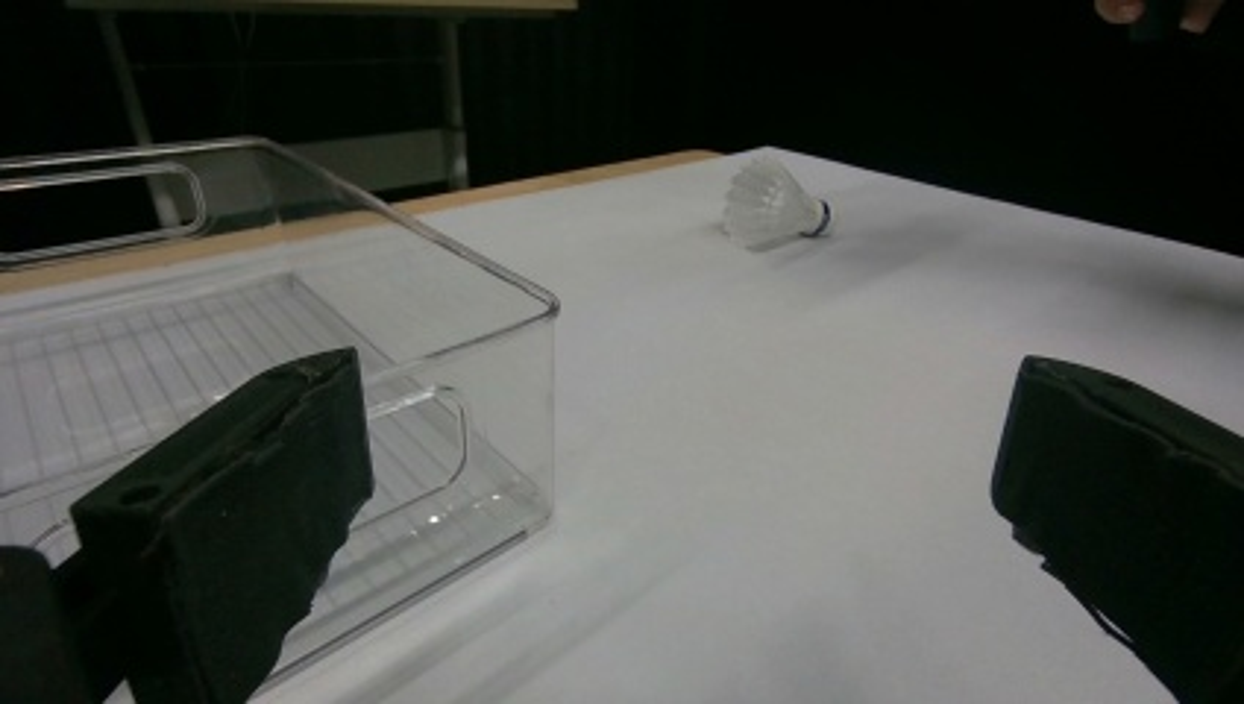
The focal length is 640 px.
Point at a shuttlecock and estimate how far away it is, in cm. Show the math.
Location: (770, 206)
Endpoints: (733, 180), (797, 236)
Size in the image = sqrt((797 - 733)^2 + (236 - 180)^2) = 85 px
Real size ≈ 6.0 cm
Depth = focal length * real size / size in the image = 640 * 6.0 / 85 = 45.2 cm
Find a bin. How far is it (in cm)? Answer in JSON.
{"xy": [294, 321], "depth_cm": 31.8}
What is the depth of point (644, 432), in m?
0.26
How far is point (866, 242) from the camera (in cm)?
46.6
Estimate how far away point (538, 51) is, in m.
1.73
